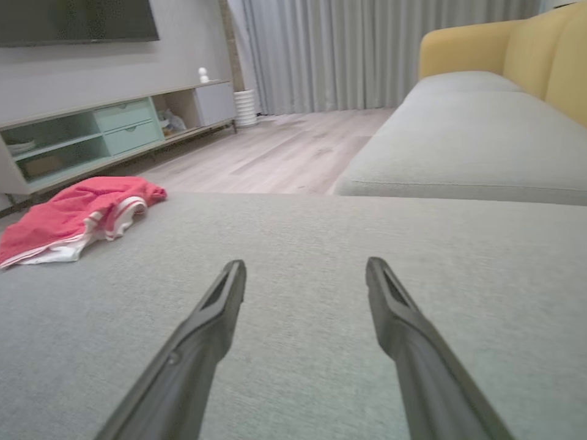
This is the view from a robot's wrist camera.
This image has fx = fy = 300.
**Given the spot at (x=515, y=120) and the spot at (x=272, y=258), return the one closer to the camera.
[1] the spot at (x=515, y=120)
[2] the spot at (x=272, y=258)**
2

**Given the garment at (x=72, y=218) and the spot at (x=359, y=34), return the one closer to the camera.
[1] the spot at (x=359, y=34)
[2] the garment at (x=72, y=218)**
2

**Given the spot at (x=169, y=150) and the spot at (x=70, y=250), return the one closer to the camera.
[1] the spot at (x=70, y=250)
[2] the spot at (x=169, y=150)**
1

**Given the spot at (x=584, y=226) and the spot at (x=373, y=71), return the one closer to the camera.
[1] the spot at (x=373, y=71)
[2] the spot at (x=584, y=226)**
2

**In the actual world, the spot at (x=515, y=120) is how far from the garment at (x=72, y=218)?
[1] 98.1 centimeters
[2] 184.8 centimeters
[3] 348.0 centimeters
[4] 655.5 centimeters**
1

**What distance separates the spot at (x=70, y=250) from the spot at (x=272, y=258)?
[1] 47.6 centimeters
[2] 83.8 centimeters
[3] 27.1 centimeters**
3

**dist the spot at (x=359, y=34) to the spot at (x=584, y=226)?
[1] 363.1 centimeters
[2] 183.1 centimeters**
1

